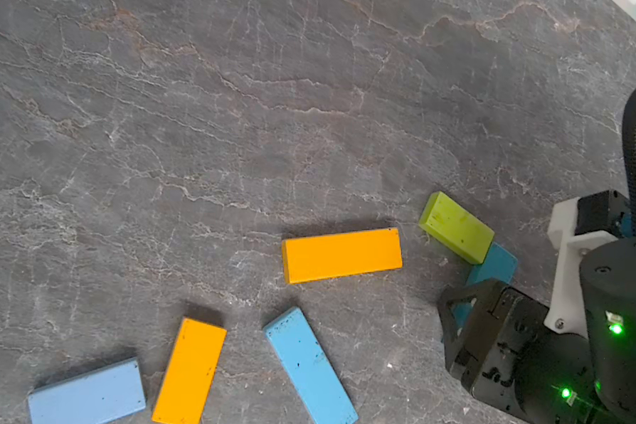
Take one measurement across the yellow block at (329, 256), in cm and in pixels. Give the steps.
Real size: about 9.0 cm
Endpoints: (284, 262), (400, 248)
Size in pixels = sqrt((400 - 284)^2 + (262 - 248)^2) = 117 px
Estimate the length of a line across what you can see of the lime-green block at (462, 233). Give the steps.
Real size: about 6.3 cm
Endpoints: (426, 206), (486, 251)
Size in pixels = sqrt((486 - 426)^2 + (251 - 206)^2) = 75 px
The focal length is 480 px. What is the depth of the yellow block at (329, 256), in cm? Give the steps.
Depth = focal length * real size / size in pixels = 480 * 9.0 / 117 = 36.9 cm
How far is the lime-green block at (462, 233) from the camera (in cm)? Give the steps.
Depth = focal length * real size / size in pixels = 480 * 6.3 / 75 = 40.3 cm
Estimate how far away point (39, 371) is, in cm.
28.8
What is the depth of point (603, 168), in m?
0.473
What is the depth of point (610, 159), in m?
0.477
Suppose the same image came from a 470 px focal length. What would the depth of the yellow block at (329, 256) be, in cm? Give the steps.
Depth = focal length * real size / size in pixels = 470 * 9.0 / 117 = 36.2 cm
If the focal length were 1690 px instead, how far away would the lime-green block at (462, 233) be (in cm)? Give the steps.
Depth = focal length * real size / size in pixels = 1690 * 6.3 / 75 = 142.0 cm
